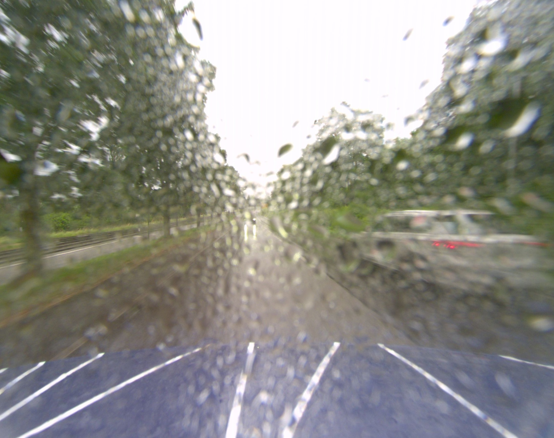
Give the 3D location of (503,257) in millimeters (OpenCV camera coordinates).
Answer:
(2647, 458, 3278)

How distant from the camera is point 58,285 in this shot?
5.06 m

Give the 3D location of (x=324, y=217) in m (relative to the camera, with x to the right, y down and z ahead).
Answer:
(4.05, -0.13, 22.75)

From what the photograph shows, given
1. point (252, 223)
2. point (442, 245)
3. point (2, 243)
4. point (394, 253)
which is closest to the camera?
point (442, 245)

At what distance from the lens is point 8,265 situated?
44.6ft

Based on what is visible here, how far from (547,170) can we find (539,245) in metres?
14.2

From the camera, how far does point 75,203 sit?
8737 millimetres

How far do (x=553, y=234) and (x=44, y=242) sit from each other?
34.6 metres

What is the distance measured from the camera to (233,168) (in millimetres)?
60134

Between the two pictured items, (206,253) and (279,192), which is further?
(279,192)

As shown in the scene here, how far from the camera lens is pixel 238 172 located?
62829 millimetres

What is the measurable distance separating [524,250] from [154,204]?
579 inches

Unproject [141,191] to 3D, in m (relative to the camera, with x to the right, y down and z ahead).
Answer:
(-7.69, -1.56, 13.47)

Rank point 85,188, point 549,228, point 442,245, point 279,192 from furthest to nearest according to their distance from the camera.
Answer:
point 279,192 > point 85,188 > point 442,245 > point 549,228

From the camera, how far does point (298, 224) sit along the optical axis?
28.9 meters

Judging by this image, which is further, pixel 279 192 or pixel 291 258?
pixel 279 192

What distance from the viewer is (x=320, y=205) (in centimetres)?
5246

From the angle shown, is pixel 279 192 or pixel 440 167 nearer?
pixel 440 167

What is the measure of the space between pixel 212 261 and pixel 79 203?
5054 millimetres

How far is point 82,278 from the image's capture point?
565 cm

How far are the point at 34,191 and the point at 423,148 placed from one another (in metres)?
25.0

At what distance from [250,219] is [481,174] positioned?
27.6 meters

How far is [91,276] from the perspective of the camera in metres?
5.69
